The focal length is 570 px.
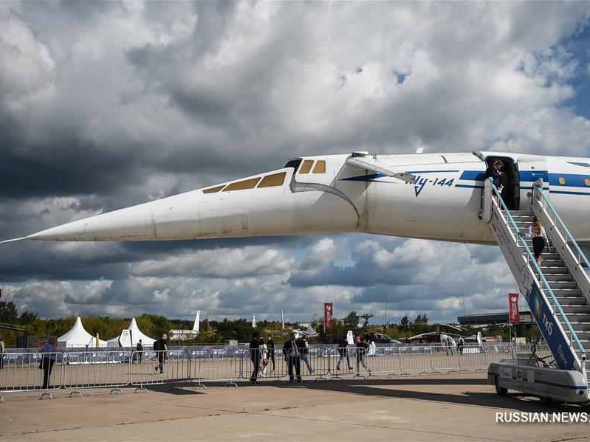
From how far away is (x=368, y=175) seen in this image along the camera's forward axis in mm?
12533

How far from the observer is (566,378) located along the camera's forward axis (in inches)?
333

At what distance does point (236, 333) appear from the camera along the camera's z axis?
201 feet

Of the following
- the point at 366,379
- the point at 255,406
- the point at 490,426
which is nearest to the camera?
the point at 490,426

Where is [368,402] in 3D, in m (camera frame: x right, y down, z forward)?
(1.26, 3.13, 9.76)

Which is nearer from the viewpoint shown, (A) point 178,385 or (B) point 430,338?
(A) point 178,385

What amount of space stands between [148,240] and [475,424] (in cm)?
721

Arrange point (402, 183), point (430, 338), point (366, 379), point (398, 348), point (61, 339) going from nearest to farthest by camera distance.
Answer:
point (402, 183)
point (366, 379)
point (398, 348)
point (61, 339)
point (430, 338)

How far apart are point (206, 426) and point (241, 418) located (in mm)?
776

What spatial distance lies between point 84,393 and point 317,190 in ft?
22.0

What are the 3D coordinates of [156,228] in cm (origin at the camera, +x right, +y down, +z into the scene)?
(-281, 15, 1152)

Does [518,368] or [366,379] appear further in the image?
[366,379]

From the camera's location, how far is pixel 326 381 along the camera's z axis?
48.1 feet

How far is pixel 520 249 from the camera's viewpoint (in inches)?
427

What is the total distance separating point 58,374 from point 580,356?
17583 mm

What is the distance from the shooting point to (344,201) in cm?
1249

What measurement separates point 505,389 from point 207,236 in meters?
6.61

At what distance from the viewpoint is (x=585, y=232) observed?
13.0 metres

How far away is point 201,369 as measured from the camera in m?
20.6

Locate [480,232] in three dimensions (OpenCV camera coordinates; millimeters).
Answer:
(4257, 254, 12988)

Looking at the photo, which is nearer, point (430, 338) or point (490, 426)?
point (490, 426)

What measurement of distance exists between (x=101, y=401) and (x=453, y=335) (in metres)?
51.6

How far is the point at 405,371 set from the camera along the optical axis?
19.7 metres
